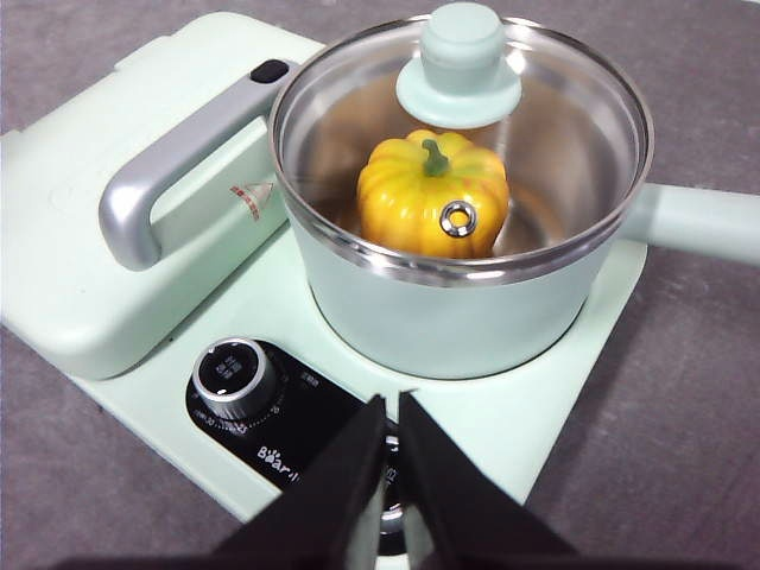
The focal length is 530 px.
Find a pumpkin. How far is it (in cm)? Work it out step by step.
Pixel: (430, 196)
Endpoints: (358, 182), (508, 204)
Size in pixels = √((508 − 358)² + (204 − 182)²) = 152 px
True size ≈ 7.7 cm
Depth = focal length × true size ÷ size in pixels = 530 × 7.7 ÷ 152 = 26.8 cm
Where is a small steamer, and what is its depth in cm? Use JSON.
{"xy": [463, 298], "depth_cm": 20.1}
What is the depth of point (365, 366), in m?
0.27
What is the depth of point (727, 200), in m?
0.23
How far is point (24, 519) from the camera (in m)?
0.28
